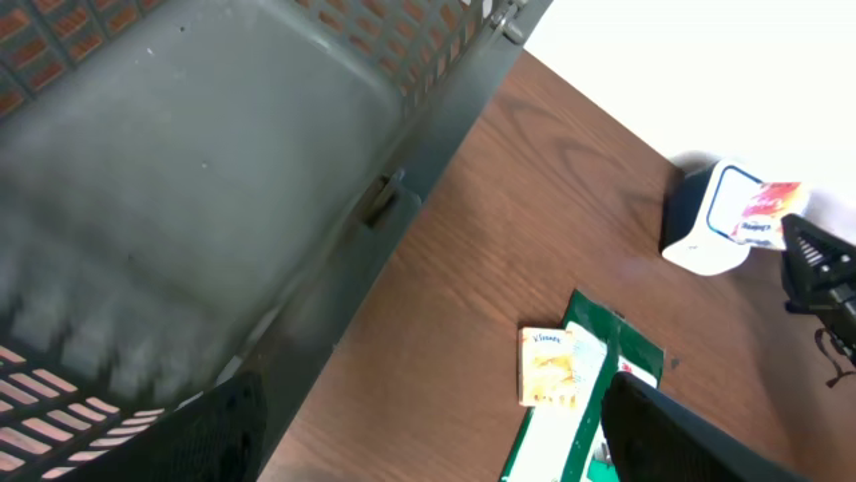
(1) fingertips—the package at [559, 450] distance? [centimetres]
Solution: 39.0
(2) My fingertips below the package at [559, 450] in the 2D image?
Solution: no
